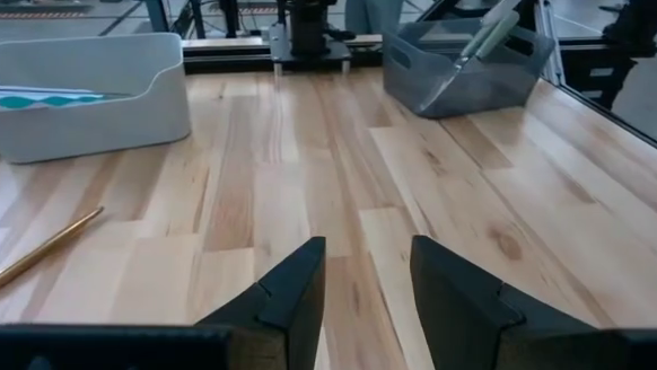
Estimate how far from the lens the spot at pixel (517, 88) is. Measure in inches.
18.3 in
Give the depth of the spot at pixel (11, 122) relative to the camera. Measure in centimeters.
33.7 cm
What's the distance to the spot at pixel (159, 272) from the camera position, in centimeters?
26.4 cm
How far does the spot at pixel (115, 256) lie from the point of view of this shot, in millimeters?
276 mm
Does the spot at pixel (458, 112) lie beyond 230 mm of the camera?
yes
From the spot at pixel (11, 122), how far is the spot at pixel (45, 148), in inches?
1.4 in
